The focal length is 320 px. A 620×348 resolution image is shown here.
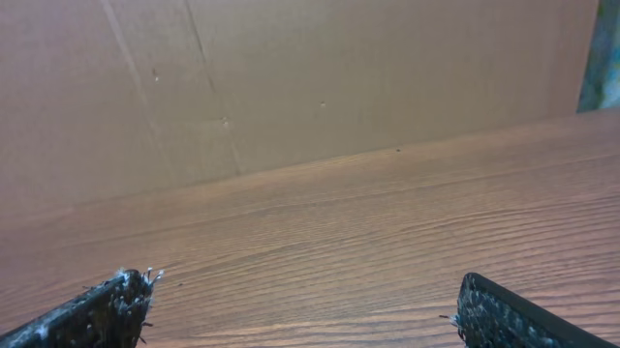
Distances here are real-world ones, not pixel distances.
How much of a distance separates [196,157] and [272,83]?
0.22 metres

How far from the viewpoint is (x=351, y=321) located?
0.29m

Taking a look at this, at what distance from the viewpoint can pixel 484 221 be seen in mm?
378

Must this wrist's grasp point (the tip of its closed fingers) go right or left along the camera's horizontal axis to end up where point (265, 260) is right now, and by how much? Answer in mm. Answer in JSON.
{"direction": "left", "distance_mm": 52}

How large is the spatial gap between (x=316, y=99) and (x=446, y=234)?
13.33 inches

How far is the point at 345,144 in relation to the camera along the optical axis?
0.63 meters

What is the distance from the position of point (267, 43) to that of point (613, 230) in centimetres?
53.5

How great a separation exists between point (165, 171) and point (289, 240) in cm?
37.1

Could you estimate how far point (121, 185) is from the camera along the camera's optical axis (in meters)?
0.67

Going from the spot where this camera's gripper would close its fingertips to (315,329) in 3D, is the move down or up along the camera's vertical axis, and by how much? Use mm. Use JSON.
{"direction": "down", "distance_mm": 113}

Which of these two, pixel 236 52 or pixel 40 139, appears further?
pixel 40 139

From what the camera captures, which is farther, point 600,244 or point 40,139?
point 40,139

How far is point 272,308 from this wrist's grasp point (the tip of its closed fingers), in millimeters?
256

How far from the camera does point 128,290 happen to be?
0.08 m

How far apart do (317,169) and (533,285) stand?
0.39m

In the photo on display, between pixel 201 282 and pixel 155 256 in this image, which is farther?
pixel 155 256

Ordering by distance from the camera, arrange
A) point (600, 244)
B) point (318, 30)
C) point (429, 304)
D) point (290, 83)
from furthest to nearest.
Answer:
point (290, 83), point (318, 30), point (600, 244), point (429, 304)

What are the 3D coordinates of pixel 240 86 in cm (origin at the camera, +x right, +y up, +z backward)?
(-12.3, 16.0, -58.3)

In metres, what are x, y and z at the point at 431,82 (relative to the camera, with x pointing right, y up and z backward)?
(0.229, 0.165, -0.576)

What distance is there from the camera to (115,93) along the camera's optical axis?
59.0 centimetres

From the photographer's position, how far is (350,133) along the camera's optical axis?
0.62 metres

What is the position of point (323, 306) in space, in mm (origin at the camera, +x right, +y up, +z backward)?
(16, -136, -315)

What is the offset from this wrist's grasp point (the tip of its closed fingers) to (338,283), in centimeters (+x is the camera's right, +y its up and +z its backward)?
(3.4, -8.6, -24.4)

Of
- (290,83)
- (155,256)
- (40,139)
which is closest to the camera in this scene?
(155,256)

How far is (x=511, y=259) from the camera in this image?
0.32 meters

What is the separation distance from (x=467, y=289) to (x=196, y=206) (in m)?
0.54

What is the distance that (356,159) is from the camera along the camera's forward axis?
0.61 meters
